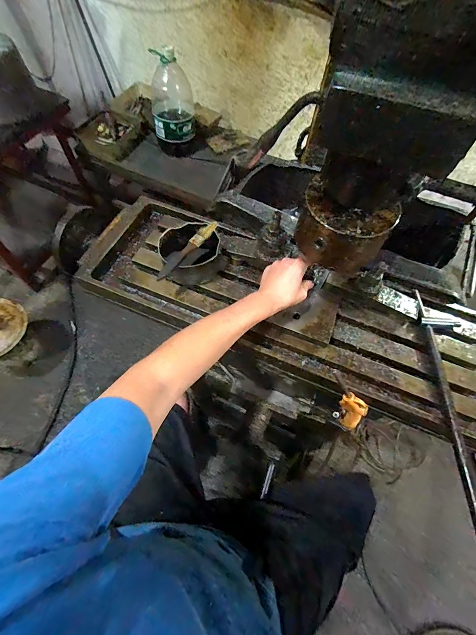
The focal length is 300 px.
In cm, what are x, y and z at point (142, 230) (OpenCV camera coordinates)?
(-20.4, -18.6, 64.5)

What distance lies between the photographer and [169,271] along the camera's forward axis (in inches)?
19.95

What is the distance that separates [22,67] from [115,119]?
36.3 cm

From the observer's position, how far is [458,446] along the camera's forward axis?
0.440 metres

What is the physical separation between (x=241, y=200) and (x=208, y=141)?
0.982 m

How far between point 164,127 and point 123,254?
3.097 ft

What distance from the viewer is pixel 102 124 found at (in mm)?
1378

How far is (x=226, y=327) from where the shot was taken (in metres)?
0.399

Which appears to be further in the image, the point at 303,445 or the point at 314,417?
the point at 303,445

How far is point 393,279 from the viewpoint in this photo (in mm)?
586

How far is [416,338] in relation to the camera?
20.88 inches

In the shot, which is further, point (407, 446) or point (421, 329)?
point (407, 446)

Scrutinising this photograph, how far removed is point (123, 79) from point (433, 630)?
2.841 meters

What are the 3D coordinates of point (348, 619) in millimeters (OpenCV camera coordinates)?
(398, 1085, 1089)

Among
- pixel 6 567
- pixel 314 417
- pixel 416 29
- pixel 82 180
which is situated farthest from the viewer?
pixel 82 180

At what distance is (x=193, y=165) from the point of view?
149.0 centimetres

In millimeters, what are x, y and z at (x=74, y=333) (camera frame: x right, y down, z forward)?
(-767, 75, 1423)

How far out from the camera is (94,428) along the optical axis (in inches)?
10.29

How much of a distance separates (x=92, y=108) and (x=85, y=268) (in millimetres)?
1784

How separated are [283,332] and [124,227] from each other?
15.48 inches

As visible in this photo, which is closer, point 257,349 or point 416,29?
point 416,29

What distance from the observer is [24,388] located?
1.424 metres

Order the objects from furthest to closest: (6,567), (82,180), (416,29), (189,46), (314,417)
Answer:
(82,180) → (189,46) → (314,417) → (416,29) → (6,567)
